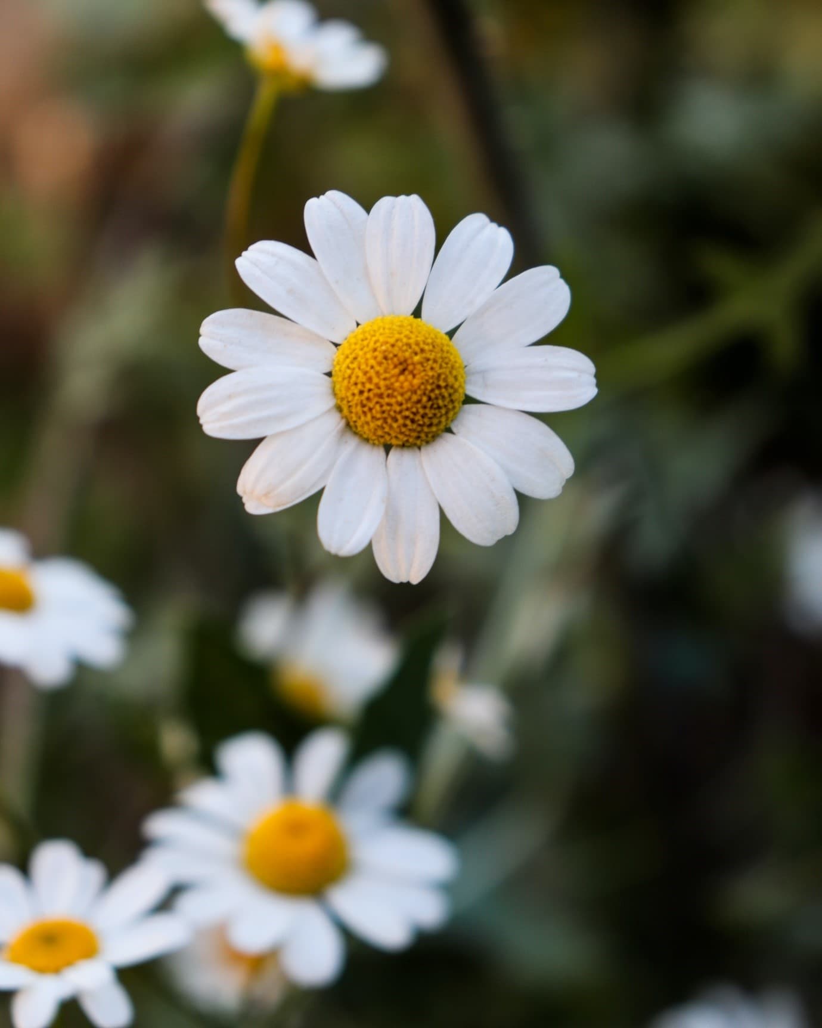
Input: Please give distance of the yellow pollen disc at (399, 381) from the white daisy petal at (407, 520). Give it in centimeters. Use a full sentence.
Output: The straight-line distance between the yellow pollen disc at (399, 381) and the white daisy petal at (407, 520) is 1.1 centimetres.
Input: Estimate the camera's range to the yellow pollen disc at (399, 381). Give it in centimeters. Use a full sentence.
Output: The depth at the yellow pollen disc at (399, 381) is 13.7 centimetres.
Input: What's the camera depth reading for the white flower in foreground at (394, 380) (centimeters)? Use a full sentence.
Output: The white flower in foreground at (394, 380) is at a depth of 13.7 centimetres.
